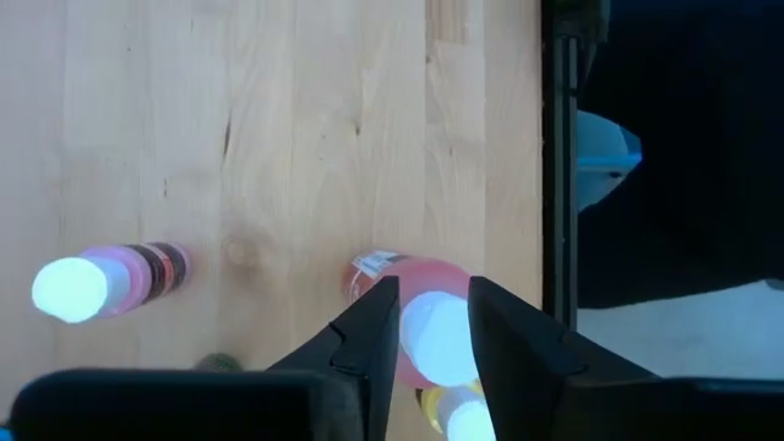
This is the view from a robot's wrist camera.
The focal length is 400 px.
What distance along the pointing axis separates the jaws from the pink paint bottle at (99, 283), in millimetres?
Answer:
47 millimetres
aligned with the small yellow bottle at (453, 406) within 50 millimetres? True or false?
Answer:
False
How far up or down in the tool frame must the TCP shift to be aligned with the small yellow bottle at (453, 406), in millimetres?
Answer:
Down by 95 millimetres
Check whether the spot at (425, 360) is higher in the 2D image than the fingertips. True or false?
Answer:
False
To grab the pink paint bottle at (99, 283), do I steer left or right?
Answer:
Left
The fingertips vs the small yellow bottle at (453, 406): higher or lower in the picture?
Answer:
Higher
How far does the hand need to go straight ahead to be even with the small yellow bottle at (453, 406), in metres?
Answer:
0.056 metres
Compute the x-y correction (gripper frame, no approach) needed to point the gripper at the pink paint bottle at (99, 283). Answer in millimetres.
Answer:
Left by 132 millimetres, down by 23 millimetres
